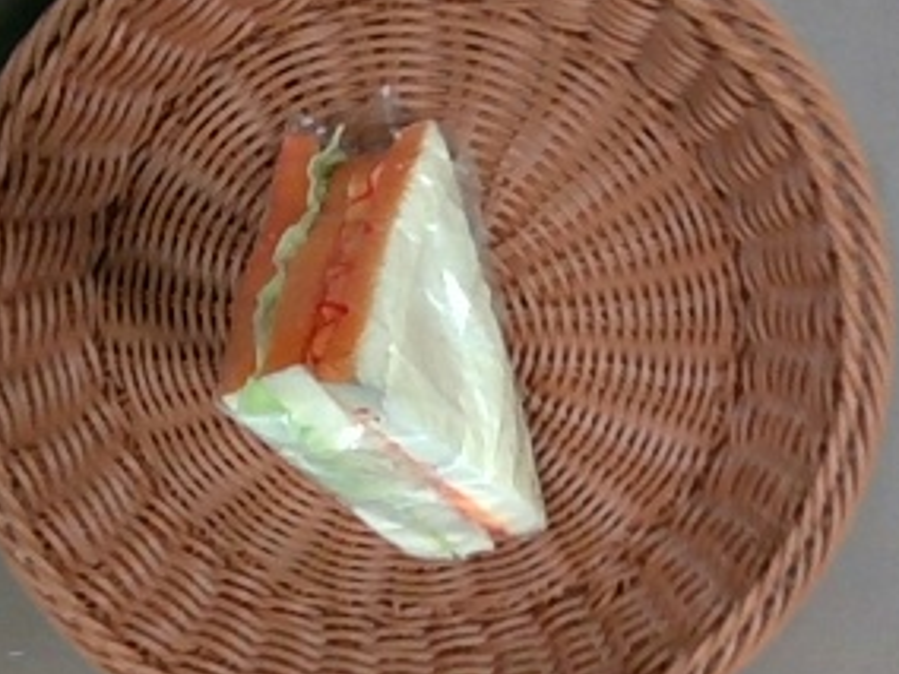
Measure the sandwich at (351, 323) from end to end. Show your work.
Physical span: about 13.8 cm
Edge pixels: (304, 135), (409, 553)
Span in pixels = sqrt((409 - 304)^2 + (553 - 135)^2) = 431 px
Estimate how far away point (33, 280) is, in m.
0.390
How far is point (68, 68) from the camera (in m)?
0.359
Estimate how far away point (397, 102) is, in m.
0.392
